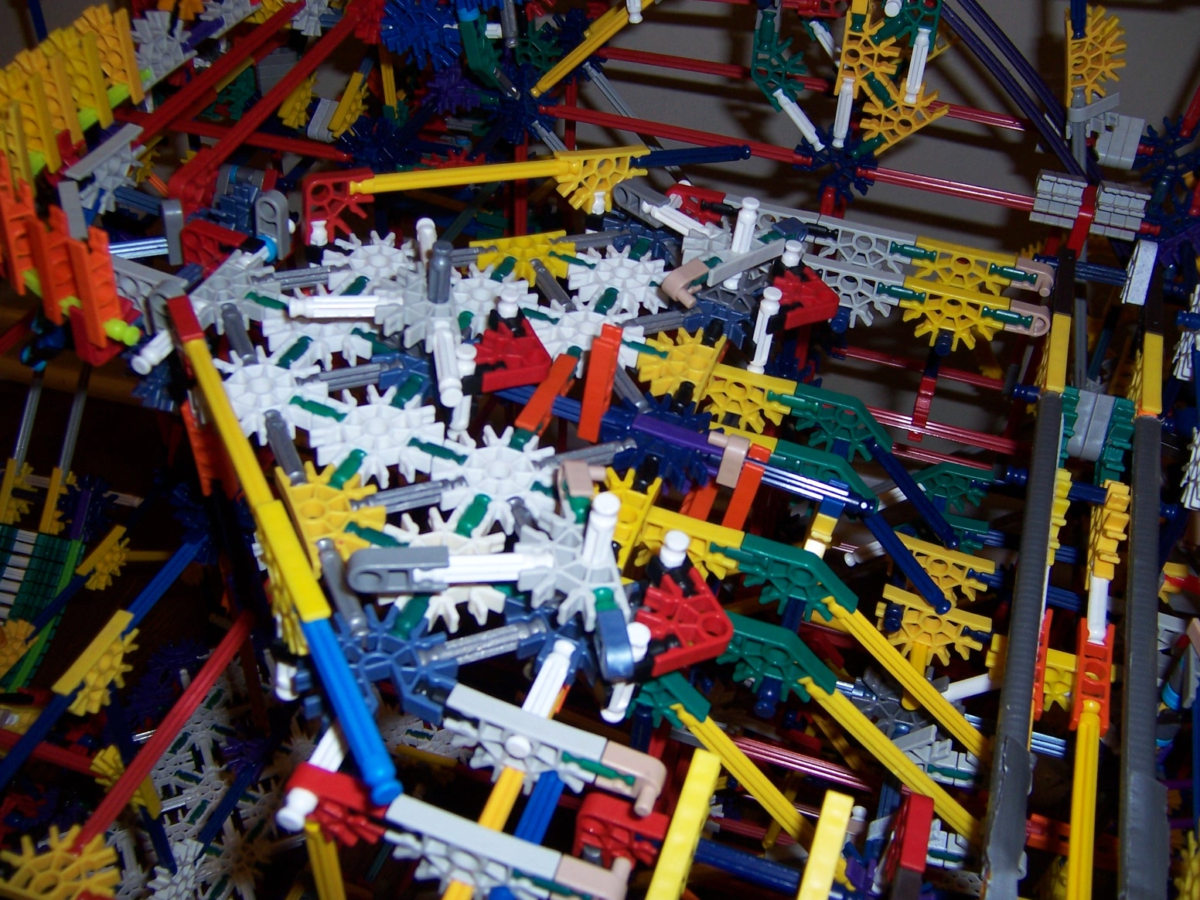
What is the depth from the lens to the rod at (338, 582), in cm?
28.8
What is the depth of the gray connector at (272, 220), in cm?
39.7
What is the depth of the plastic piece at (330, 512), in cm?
30.3
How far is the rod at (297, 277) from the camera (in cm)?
37.8
